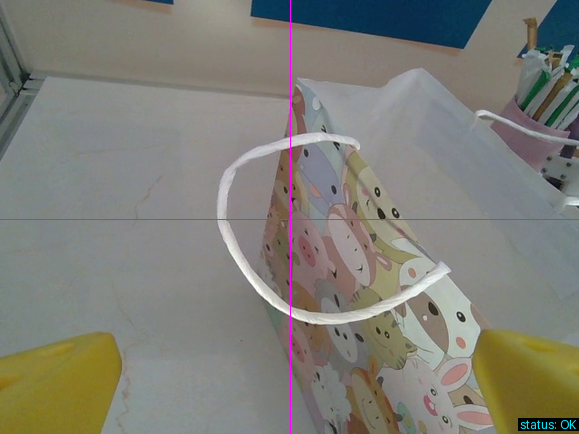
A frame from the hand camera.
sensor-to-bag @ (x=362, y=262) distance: 20.6 centimetres
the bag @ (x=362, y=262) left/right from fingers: right by 3.9 centimetres
